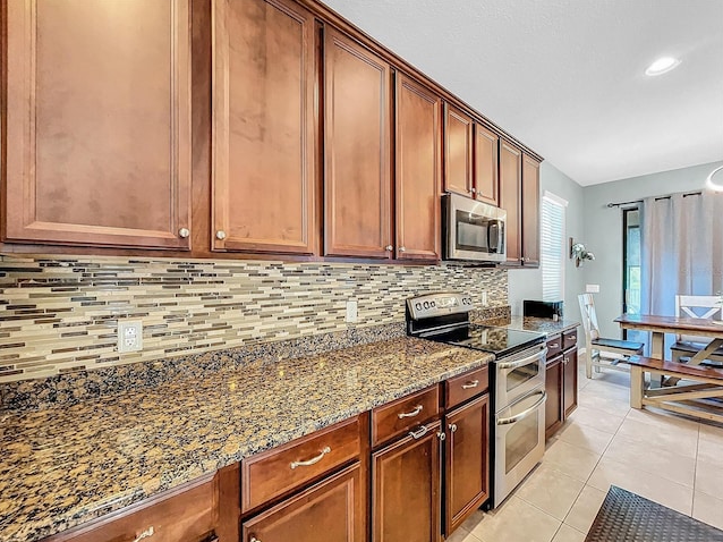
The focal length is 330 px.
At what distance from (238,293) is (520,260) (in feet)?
7.64

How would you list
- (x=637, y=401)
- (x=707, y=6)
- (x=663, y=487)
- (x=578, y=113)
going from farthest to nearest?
(x=637, y=401), (x=578, y=113), (x=663, y=487), (x=707, y=6)

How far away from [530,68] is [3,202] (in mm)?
2442

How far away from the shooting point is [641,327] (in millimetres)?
3129

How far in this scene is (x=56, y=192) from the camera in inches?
33.1

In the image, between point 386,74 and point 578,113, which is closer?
point 386,74

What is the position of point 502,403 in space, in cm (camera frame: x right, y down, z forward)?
(76, 71, 176)

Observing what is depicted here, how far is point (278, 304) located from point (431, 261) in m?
0.90

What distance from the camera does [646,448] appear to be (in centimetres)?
248

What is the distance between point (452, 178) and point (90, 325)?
76.4 inches

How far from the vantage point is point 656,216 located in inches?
166

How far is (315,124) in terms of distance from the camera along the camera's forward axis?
1.38 metres

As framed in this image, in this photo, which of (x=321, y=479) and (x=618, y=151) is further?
(x=618, y=151)

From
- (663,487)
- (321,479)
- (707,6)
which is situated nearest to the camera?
(321,479)

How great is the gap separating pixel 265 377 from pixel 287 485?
482 mm

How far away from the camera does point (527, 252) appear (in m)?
2.91

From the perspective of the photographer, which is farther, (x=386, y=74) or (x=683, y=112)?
(x=683, y=112)

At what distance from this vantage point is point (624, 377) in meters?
4.01

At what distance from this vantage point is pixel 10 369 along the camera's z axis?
3.27ft

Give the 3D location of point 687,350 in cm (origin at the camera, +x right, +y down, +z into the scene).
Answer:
(328, 80, 332)

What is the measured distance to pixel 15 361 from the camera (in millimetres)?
1006

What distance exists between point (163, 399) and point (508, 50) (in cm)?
231

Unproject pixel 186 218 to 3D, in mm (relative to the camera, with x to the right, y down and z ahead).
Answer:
(-551, -166, 1037)
